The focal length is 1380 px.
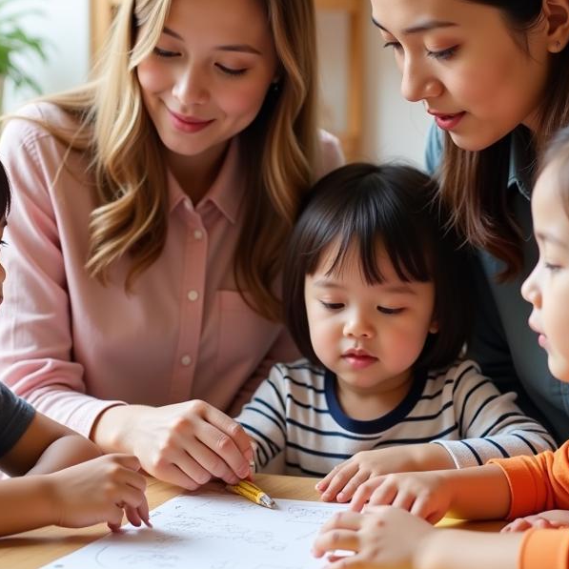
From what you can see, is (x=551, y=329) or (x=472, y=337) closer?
(x=551, y=329)

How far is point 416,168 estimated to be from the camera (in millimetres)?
1867

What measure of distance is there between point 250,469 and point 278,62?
2.29ft

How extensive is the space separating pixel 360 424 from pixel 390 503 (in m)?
0.45

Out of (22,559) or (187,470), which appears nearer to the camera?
(22,559)

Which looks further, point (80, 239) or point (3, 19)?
point (3, 19)

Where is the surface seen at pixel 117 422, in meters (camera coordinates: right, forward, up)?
(-0.20, 1.63, -0.16)

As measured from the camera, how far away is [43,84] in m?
3.37

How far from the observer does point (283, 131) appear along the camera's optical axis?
6.46ft

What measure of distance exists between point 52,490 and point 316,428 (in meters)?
0.56

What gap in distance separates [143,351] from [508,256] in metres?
0.53

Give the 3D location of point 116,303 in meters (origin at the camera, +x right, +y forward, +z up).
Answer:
(-0.23, 1.91, -0.03)

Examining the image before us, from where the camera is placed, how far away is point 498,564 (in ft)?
3.49

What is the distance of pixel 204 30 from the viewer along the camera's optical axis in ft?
6.00

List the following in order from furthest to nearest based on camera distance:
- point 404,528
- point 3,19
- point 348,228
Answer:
1. point 3,19
2. point 348,228
3. point 404,528

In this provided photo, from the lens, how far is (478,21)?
153 cm

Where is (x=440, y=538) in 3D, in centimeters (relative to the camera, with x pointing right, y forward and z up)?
(13, 111, -20)

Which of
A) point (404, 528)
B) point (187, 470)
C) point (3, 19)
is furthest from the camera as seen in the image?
point (3, 19)

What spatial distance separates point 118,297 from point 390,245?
412 mm

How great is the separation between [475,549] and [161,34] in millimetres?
971

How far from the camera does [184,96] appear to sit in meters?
1.81

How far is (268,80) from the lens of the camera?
75.9 inches

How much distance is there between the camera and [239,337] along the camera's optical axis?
1976mm
